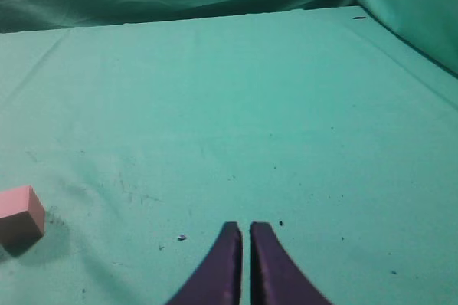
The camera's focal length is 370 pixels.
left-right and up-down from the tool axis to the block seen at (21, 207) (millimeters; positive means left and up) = (+135, -59)
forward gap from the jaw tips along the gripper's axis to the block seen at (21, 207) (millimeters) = 101
